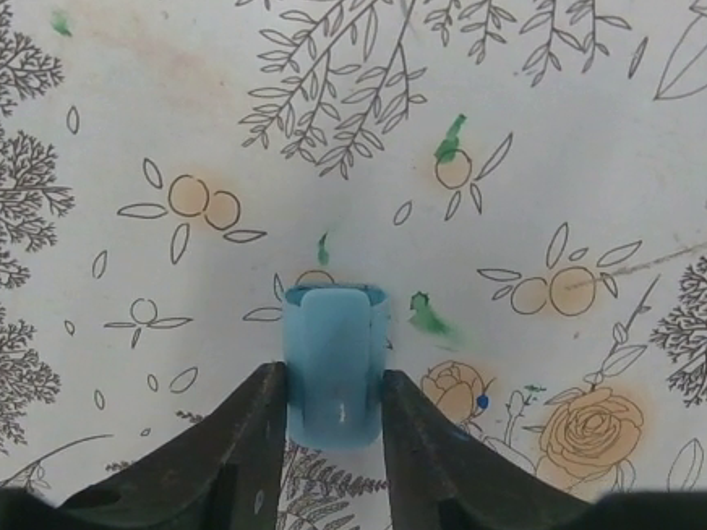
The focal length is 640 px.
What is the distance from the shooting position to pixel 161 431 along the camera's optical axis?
165mm

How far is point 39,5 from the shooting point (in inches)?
4.99

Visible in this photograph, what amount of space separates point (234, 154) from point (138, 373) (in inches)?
2.43

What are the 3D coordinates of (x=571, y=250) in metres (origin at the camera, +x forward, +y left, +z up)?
(0.147, -0.050, 0.003)

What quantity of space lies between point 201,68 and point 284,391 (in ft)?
0.226

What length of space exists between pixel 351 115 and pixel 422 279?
0.041 m

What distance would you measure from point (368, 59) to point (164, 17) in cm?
4.1

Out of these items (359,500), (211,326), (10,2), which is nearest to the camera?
(10,2)

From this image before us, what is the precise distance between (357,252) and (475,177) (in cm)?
3.1

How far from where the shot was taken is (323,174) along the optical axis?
0.140 metres

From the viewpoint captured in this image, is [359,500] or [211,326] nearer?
[211,326]

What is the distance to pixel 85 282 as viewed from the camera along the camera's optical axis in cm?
14.9

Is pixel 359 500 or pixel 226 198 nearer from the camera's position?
pixel 226 198

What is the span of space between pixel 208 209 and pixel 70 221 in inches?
1.25

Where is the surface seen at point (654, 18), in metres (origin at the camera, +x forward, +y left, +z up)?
(0.129, -0.060, 0.049)

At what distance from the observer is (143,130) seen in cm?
13.6

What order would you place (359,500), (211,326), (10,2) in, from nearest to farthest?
(10,2) → (211,326) → (359,500)

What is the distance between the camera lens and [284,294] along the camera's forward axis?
0.150m

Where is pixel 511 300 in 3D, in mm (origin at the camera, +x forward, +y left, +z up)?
(152, -37, -9)

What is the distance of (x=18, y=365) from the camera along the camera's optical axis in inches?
6.17

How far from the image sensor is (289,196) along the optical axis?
142 millimetres

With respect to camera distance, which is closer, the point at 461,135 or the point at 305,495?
the point at 461,135

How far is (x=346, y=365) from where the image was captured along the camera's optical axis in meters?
0.145
